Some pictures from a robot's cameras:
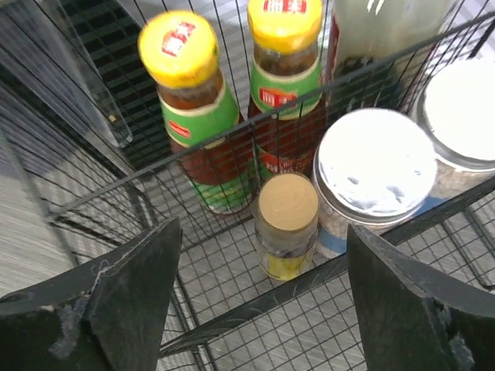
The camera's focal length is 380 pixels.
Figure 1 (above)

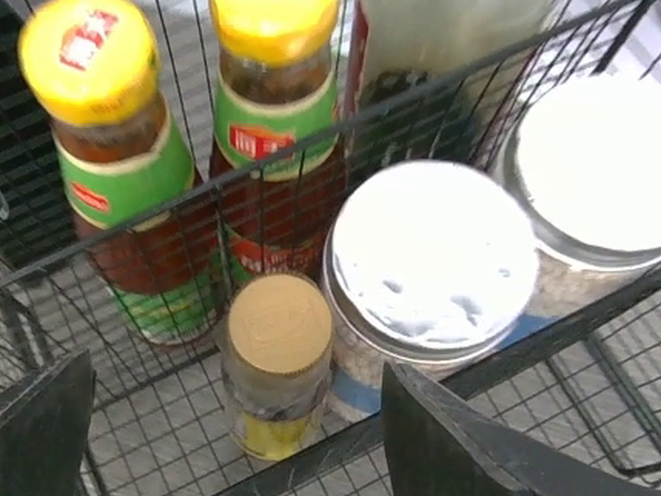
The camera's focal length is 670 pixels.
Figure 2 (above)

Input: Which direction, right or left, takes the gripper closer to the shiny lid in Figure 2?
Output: right
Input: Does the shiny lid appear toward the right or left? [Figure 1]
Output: right
